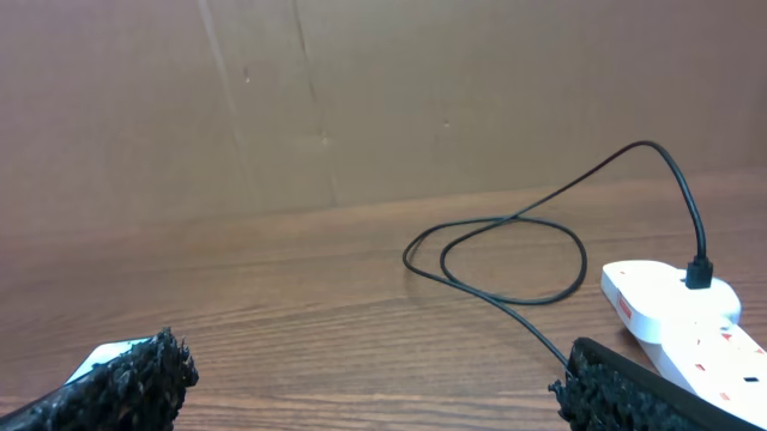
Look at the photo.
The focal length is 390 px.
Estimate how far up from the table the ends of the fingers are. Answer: ~188 millimetres
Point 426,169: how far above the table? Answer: ~51 millimetres
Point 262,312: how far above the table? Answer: ~0 millimetres
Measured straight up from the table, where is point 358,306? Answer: ~0 millimetres
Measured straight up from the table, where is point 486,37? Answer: ~226 millimetres
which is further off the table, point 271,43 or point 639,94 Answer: point 271,43
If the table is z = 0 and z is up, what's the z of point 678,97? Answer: ~108 millimetres
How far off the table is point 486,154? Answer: ~62 millimetres
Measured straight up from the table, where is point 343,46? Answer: ~248 millimetres
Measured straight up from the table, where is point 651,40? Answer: ~187 millimetres
